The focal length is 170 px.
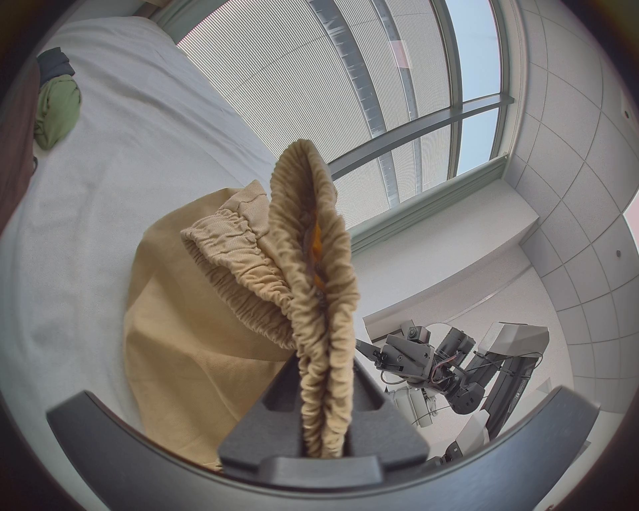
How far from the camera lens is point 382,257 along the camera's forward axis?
201.9 centimetres

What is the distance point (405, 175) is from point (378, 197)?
0.36m

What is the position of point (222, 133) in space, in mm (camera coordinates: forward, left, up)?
(466, 333, 424)

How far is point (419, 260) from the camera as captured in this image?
1.83 m

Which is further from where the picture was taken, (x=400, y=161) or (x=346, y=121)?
(x=400, y=161)

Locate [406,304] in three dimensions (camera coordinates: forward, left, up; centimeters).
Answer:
(205.1, -113.4, -62.9)

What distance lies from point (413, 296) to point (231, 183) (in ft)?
6.61

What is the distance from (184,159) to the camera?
0.886 feet

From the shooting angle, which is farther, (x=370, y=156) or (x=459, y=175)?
(x=459, y=175)

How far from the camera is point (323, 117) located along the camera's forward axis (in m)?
1.01

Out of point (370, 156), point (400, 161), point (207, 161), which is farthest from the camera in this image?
point (400, 161)

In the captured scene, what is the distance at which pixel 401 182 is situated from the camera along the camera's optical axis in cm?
158.3

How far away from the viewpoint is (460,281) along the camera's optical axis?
204.8 cm

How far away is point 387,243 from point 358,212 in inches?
23.42

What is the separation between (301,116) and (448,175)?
6.004 feet

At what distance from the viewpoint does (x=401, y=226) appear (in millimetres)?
1908

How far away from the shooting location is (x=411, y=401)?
1.71m

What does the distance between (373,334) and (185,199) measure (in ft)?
8.70

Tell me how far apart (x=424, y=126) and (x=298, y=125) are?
1031 mm

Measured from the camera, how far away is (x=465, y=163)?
1.55 meters

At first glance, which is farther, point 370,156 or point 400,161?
point 400,161

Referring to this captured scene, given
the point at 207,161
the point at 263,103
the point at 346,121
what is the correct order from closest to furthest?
the point at 207,161
the point at 263,103
the point at 346,121

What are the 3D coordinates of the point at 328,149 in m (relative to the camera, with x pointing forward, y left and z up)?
(1.238, -0.075, 0.852)
